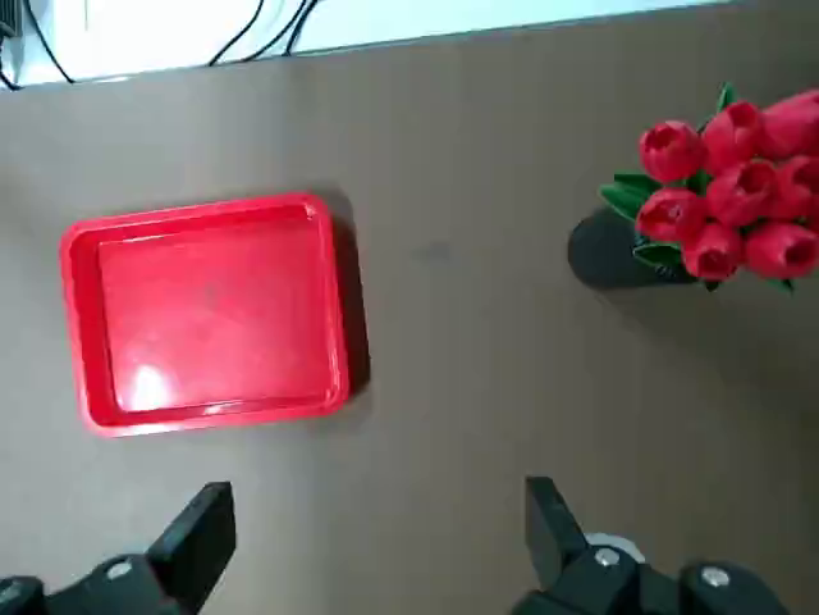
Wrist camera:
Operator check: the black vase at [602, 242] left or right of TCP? The answer is right.
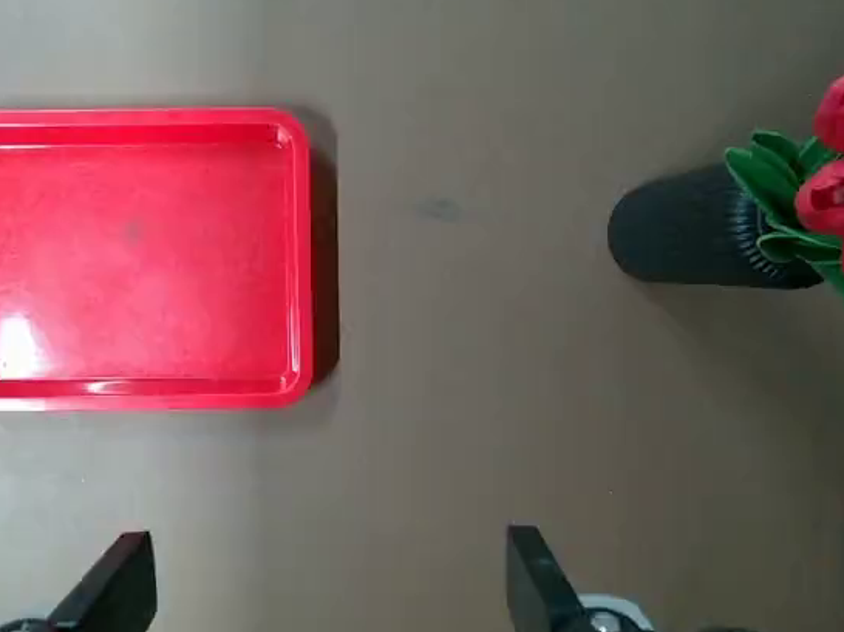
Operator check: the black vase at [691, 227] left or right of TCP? The answer is right.
